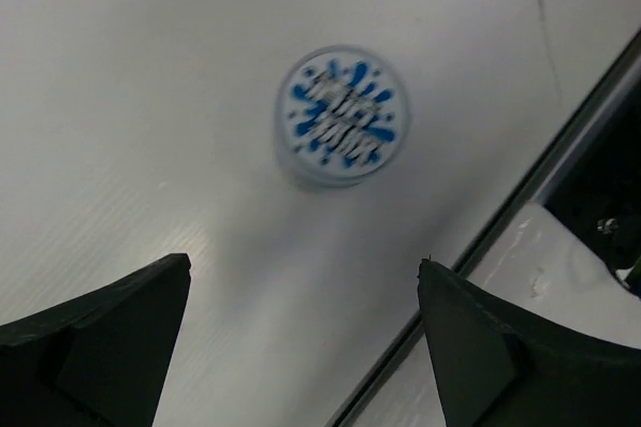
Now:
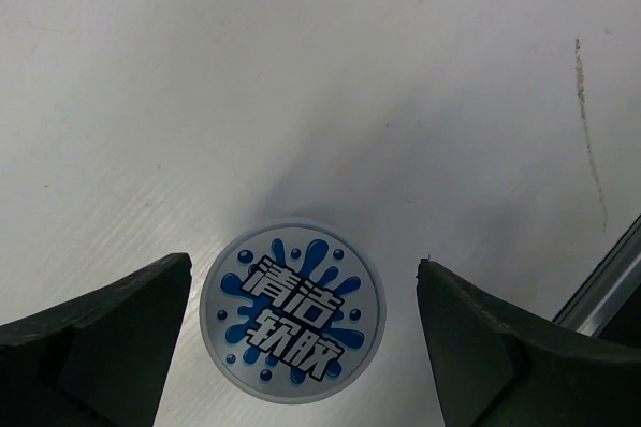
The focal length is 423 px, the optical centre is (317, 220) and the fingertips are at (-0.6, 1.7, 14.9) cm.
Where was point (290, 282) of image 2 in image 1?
[342, 91]
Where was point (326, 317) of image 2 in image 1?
[369, 118]
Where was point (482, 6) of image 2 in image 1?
out of view
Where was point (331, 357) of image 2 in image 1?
[372, 148]
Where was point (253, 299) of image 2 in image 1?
[314, 104]
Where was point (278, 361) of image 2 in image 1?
[332, 150]
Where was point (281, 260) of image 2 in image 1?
[335, 75]
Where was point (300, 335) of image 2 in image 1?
[349, 131]
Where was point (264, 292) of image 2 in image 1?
[322, 98]
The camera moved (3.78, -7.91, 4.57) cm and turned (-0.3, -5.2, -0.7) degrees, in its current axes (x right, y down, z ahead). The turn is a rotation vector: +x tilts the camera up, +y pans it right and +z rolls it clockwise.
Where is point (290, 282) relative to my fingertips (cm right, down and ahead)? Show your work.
In image 1: (342, 91)
Lens distortion: small
Corrected for the turn = (342, 91) rotated by (0.3, 5.2, 0.7) degrees = (383, 88)
Parallax in y = 88 - 282 = -194 px
Pixels from centre = 88 - 220 = -132 px
Depth = (focal length · move down - pixels from centre · move ahead) / parallax = (423 · (-7.91) - (-132) · 4.57) / (-194) = (-3345.93 - (-603.24)) / (-194) = -2742.69 / (-194) = 14.1 cm
Right of the camera = (x - centre x) · depth / focal length = (290 - 317) · 14.1 / 423 = -0.9 cm
Down from the camera = (y - centre y) · depth / focal length = (282 - 220) · 14.1 / 423 = 2.1 cm
From the fingertips = (right, down, depth) - fingertips = (-0.9, 2.1, 14.1) - (-0.6, 1.7, 14.9) = (-0.3, 0.4, -0.8) cm
Would closing now pinch that exact spot? yes
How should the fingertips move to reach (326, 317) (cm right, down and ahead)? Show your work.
In image 1: (369, 118)
Lens distortion: small
Corrected for the turn = (369, 118) rotated by (0.3, 5.2, 0.7) degrees = (410, 115)
Parallax in y = 115 - 317 = -202 px
Pixels from centre = 115 - 220 = -105 px
Depth = (focal length · move down - pixels from centre · move ahead) / parallax = (423 · (-7.91) - (-105) · 4.57) / (-202) = (-3345.93 - (-479.85)) / (-202) = -2866.08 / (-202) = 14.2 cm
Right of the camera = (x - centre x) · depth / focal length = (326 - 317) · 14.2 / 423 = 0.3 cm
Down from the camera = (y - centre y) · depth / focal length = (317 - 220) · 14.2 / 423 = 3.3 cm
From the fingertips = (right, down, depth) - fingertips = (0.3, 3.3, 14.2) - (-0.6, 1.7, 14.9) = (0.9, 1.6, -0.7) cm
Would closing now pinch that exact spot? yes
